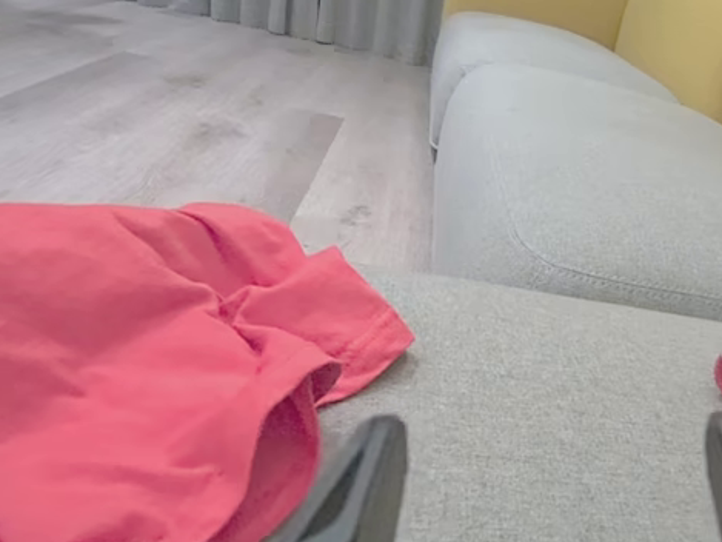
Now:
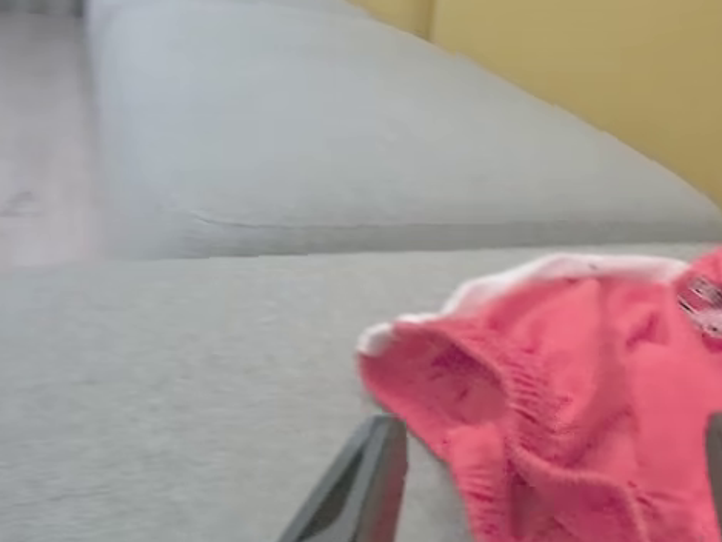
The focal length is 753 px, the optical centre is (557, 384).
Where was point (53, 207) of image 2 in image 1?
[380, 222]
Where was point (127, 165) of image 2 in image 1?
[482, 203]
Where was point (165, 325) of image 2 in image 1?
[558, 345]
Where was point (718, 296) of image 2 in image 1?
out of view
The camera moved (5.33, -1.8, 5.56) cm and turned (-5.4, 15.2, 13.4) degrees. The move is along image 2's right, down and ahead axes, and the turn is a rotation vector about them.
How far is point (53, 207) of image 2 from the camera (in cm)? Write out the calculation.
Match in image 1: (380, 222)
Lens distortion: too large to triangulate
Depth ≈ 129.5 cm
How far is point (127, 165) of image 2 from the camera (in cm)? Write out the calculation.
Match in image 1: (482, 203)
Lens distortion: too large to triangulate
Depth ≈ 65.5 cm
